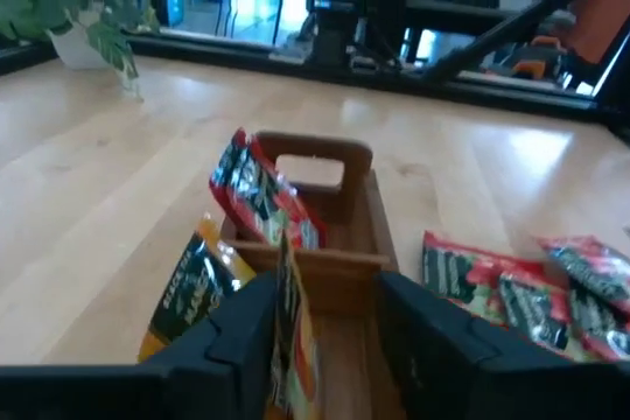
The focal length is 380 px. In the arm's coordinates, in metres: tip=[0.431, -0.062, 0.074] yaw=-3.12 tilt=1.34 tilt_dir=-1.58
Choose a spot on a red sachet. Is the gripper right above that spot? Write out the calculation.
Red sachet: pixel (258, 198)
Where the gripper would land: (289, 419)
Offset right in the picture ≈ -0.021 m
Offset up in the picture ≈ 0.074 m
Picture right, in the arm's axes = (cos(yaw), sin(yaw)) = (cos(-3.12), sin(-3.12)) = (-1.000, -0.022)
Picture up, in the arm's axes = (-sin(yaw), cos(yaw)) = (0.022, -1.000)
Move = offset right * picture right + offset up * picture up = -0.021 * (-1.000, -0.022) + 0.074 * (0.022, -1.000) = (0.023, -0.074) m
Goal = tip + move = (0.431, -0.062) + (0.023, -0.074) = (0.454, -0.136) m
Length of the move = sqrt(0.023^2 + (-0.074)^2) = 0.077 m
Lined up (within 0.02 m)? 0.077 >= 0.02, so no
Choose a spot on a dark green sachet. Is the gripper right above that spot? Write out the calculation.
Dark green sachet: pixel (193, 280)
Where the gripper would land: (289, 419)
Offset right in the picture ≈ -0.040 m
Offset up in the picture ≈ 0.012 m
Picture right, in the arm's axes = (cos(yaw), sin(yaw)) = (cos(-3.12), sin(-3.12)) = (-1.000, -0.022)
Picture up, in the arm's axes = (-sin(yaw), cos(yaw)) = (0.022, -1.000)
Move = offset right * picture right + offset up * picture up = -0.040 * (-1.000, -0.022) + 0.012 * (0.022, -1.000) = (0.040, -0.011) m
Goal = tip + move = (0.431, -0.062) + (0.040, -0.011) = (0.471, -0.073) m
Length of the move = sqrt(0.040^2 + (-0.011)^2) = 0.041 m
Lined up (within 0.02 m)? 0.041 >= 0.02, so no
